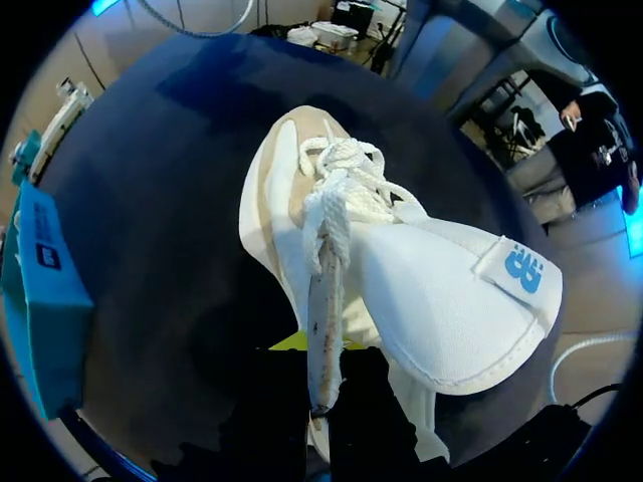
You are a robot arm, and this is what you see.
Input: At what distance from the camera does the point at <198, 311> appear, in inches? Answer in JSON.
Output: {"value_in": 8}
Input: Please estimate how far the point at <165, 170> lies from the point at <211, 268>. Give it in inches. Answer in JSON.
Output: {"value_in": 7}
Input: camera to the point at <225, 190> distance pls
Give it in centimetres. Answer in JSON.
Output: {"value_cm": 23}
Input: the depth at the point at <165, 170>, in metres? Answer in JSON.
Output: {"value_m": 0.23}
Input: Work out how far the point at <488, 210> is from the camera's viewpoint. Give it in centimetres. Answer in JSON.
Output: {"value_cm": 28}
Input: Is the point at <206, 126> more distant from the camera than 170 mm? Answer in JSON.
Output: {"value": true}
